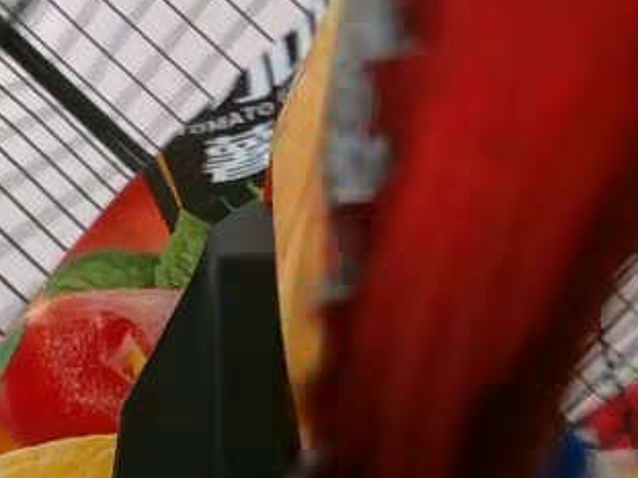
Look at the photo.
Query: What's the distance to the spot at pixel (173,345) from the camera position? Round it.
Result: 8 cm
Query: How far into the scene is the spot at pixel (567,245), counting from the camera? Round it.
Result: 7 cm
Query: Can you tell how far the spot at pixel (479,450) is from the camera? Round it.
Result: 7 cm
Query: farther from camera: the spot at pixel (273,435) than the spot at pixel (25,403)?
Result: nope
